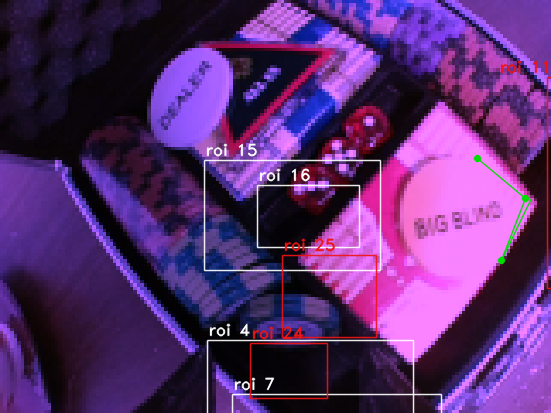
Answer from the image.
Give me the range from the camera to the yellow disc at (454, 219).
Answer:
Roughly 0.098 metres.
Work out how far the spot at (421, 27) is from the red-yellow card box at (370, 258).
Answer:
My estimate is 0.099 metres.
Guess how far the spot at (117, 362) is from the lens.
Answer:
0.142 metres or so.
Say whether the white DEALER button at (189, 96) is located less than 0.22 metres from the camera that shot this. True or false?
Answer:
True
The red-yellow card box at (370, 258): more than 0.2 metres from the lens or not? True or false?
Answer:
False
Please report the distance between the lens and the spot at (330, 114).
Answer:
0.120 metres, roughly.
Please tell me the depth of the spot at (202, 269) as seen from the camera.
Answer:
It's about 0.094 metres away.
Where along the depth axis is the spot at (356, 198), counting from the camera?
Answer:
0.107 metres or so.
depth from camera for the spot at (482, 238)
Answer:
I'd estimate 0.096 metres.
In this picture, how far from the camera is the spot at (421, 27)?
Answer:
Roughly 0.095 metres from the viewpoint.
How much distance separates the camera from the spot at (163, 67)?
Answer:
Around 0.118 metres.
